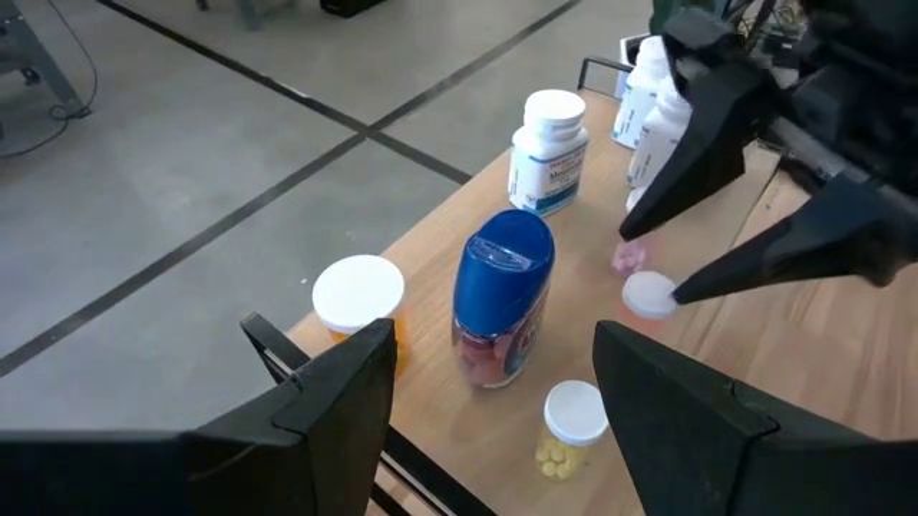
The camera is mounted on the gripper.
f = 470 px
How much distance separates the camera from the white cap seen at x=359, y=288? 23.0 centimeters from the camera.
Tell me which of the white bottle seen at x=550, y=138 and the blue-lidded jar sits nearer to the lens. The blue-lidded jar, by the look of it.
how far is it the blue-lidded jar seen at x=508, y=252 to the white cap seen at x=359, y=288 Around 7.6 centimeters.
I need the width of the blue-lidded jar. I'd put it at 4.4 centimeters.
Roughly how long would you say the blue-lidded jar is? Around 9.4 centimeters long.
